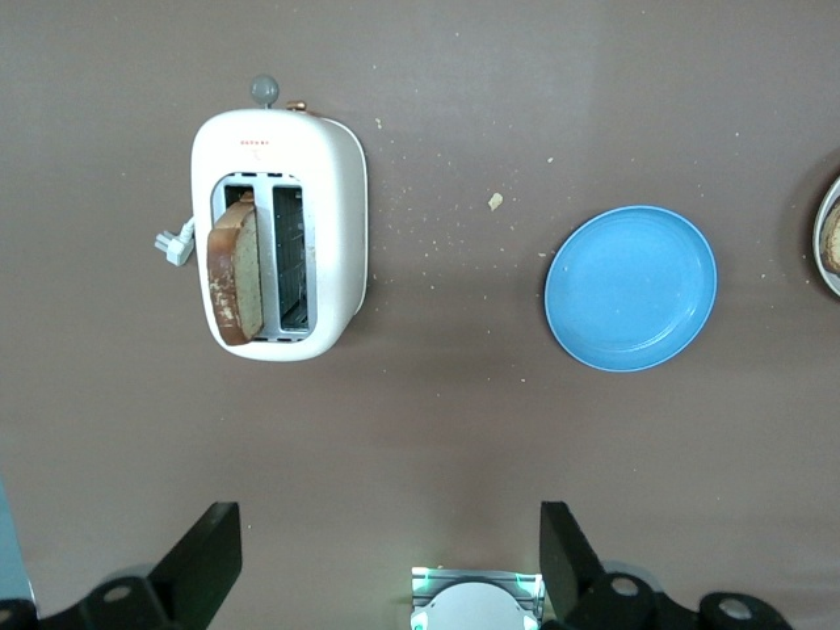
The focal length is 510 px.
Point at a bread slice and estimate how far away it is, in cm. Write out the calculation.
Pixel: (231, 239)
Endpoints: (229, 206), (238, 344)
Apparent span = sqrt((238 - 229)**2 + (344 - 206)**2) = 138 px
Real span ~ 11.2 cm
Distance from the camera = focal length * real span / apparent span = 510 * 11.2 / 138 = 41.4 cm
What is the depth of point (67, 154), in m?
0.58
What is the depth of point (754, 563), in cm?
72.0
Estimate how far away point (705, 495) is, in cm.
69.0
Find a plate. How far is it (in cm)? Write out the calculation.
Pixel: (631, 285)
Endpoints: (546, 288), (715, 288)
Apparent span = 715 - 546 = 169 px
Real span ~ 19.5 cm
Distance from the camera = focal length * real span / apparent span = 510 * 19.5 / 169 = 58.8 cm
